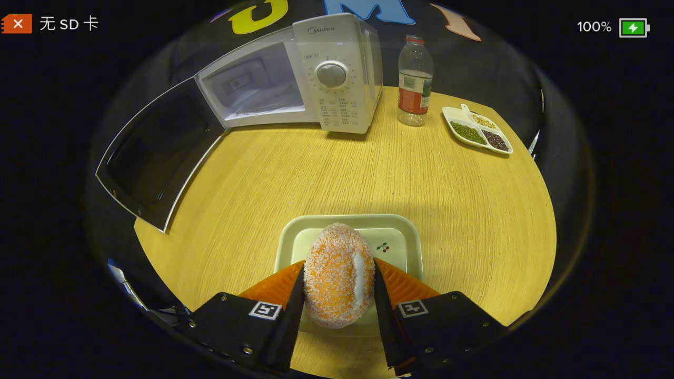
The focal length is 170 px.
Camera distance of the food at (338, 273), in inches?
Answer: 4.0 inches
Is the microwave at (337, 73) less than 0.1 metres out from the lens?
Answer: no
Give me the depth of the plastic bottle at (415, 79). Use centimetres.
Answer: 18.9 centimetres
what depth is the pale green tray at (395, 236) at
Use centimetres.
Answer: 17.2 centimetres
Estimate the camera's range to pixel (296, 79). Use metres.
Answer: 0.212 metres
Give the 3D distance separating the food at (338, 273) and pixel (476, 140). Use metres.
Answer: 0.336 metres
